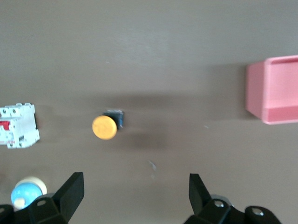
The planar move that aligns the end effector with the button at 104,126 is 6 centimetres to the left and 2 centimetres up.
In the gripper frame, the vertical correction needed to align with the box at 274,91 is 8 centimetres up.
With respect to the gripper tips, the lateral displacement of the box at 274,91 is 27 centimetres to the right.
